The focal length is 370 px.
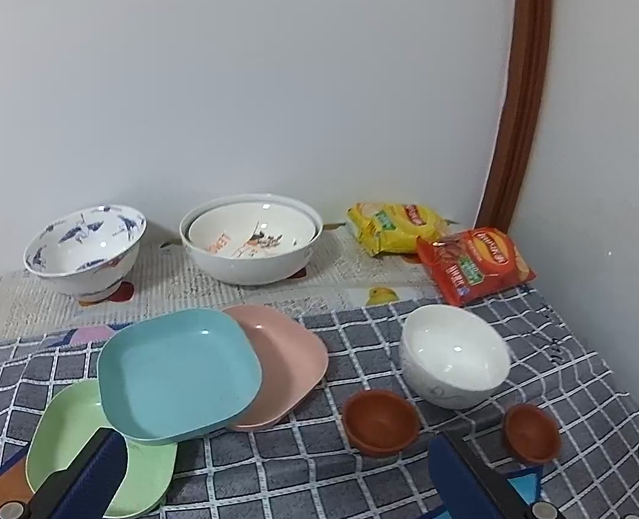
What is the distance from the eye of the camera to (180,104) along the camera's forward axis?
49.0 cm

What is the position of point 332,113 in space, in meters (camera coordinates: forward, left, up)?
(0.579, -0.026, 0.241)

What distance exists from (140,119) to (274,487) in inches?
19.80

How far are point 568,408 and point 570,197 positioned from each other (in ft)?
1.368

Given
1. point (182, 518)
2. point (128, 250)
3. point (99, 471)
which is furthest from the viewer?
point (128, 250)

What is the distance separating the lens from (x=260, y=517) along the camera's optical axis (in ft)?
0.781

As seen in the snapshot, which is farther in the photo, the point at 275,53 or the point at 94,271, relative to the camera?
the point at 275,53

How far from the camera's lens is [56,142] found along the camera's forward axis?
437 mm

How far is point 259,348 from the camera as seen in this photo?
1.277 feet

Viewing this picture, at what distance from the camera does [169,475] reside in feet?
0.770

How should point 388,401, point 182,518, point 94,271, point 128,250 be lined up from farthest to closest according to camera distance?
point 128,250 > point 94,271 > point 388,401 > point 182,518

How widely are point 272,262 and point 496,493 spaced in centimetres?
38.7

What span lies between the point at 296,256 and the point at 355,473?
0.262 m

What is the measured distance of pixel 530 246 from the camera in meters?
0.705

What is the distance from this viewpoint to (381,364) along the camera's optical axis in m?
0.396

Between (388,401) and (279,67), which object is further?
(279,67)

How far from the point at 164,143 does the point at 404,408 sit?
1.570ft

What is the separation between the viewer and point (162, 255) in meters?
0.542

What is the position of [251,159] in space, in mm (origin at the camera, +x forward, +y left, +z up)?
(571, 103, 160)

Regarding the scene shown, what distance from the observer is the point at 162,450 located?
0.259m

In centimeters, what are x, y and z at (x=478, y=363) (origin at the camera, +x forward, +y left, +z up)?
(37.8, -18.0, -10.8)

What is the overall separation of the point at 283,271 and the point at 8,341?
1.239 ft

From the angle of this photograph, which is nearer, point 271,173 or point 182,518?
point 182,518
